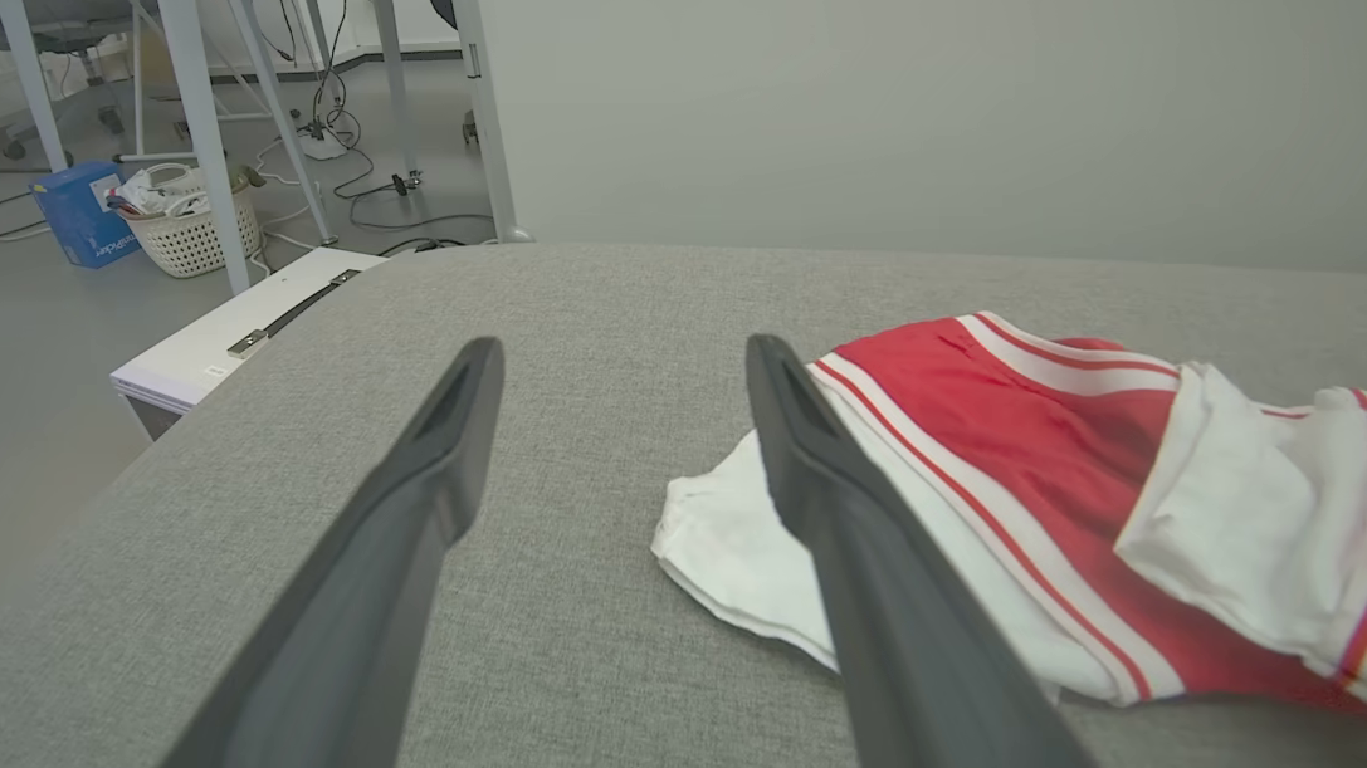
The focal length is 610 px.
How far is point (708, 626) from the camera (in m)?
0.20
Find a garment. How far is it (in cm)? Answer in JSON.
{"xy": [1156, 514], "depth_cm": 17.7}
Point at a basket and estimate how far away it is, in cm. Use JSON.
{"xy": [177, 238], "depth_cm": 120.6}
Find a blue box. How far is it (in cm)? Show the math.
Pixel: (93, 235)
Endpoints: (71, 167), (105, 264)
Apparent size = √((105 − 71)² + (264 − 167)²) = 103 px
True size ≈ 21.4 cm
Depth = focal length × true size / apparent size = 610 × 21.4 / 103 = 126.7 cm
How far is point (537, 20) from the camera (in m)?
0.59
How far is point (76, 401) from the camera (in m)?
0.96
